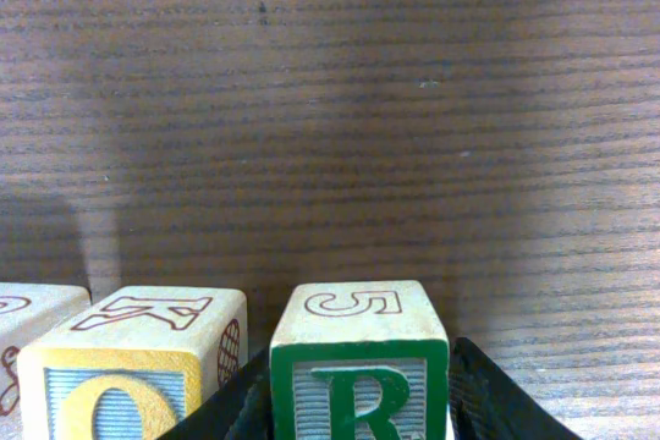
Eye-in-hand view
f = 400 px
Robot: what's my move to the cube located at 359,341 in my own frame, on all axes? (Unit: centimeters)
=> left by 0.0 centimetres, up by 2.4 centimetres, back by 1.9 centimetres
